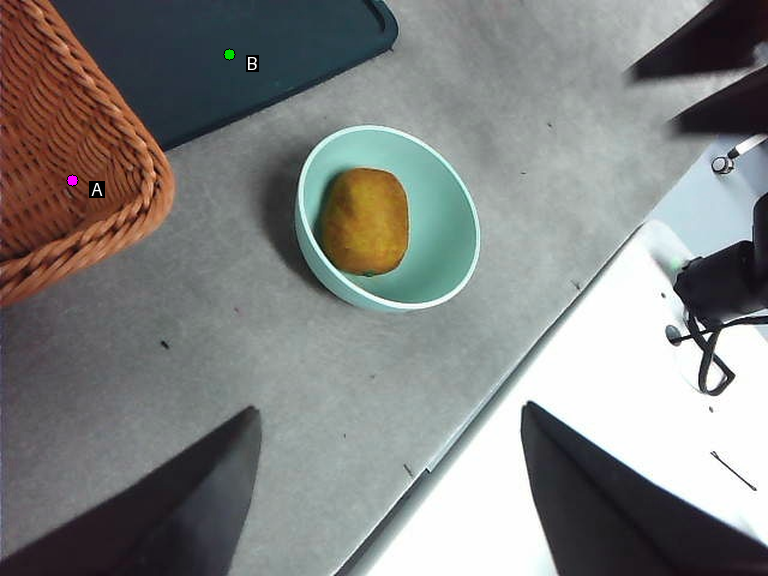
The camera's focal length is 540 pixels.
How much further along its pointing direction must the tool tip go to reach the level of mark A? 181 millimetres
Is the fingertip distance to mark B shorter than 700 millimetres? yes
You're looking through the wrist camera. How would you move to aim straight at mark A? left: 167 millimetres; up: 24 millimetres
